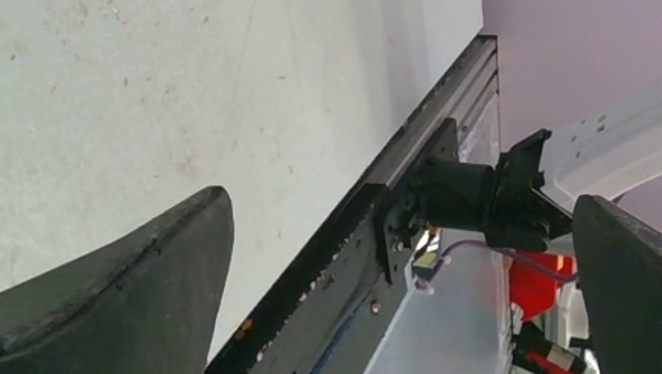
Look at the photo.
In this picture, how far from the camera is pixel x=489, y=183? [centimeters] 57.5 centimeters
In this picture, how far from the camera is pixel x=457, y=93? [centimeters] 70.4 centimeters
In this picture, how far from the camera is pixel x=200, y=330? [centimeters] 13.2 centimeters
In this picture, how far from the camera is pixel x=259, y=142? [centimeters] 38.1 centimeters
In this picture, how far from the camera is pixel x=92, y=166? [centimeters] 27.7 centimeters
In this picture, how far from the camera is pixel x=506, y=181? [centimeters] 55.4 centimeters
